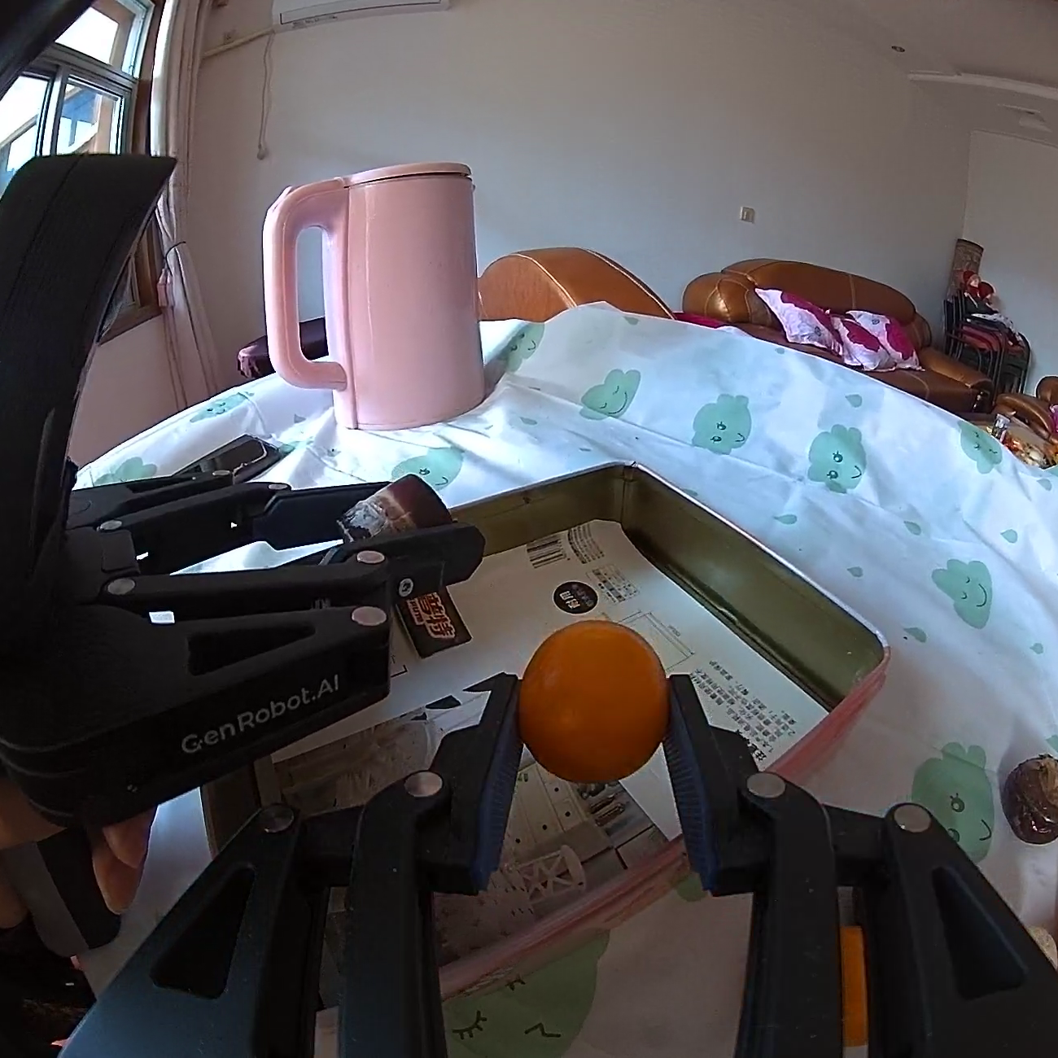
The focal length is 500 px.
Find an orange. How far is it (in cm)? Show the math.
Pixel: (593, 688)
Edge pixels: (593, 620), (593, 781)
Span in pixels = 781 − 620 = 161 px
True span ≈ 3.6 cm
Distance from the camera = focal length × true span ÷ span in pixels = 500 × 3.6 ÷ 161 = 11.2 cm
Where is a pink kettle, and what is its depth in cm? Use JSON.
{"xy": [404, 361], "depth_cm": 34.9}
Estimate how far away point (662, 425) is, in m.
0.375
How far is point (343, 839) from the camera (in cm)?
6.4
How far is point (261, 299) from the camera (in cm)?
161.6
